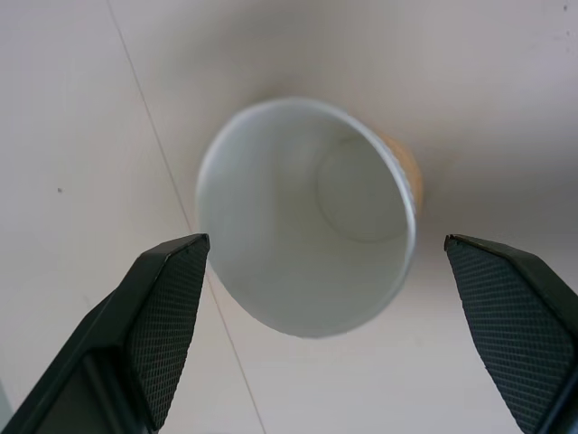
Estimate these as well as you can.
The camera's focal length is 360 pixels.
further back: the point at [247, 43] or the point at [496, 260]: the point at [247, 43]
the point at [244, 356] observed depth: 24.6 cm
the point at [138, 103] depth estimate: 25.0 cm
the point at [144, 266] distance from the point at [138, 103]: 21.4 cm
line length the point at [247, 43] to the point at [496, 260]: 17.6 cm
estimated depth of the point at [144, 266]: 7.3 cm
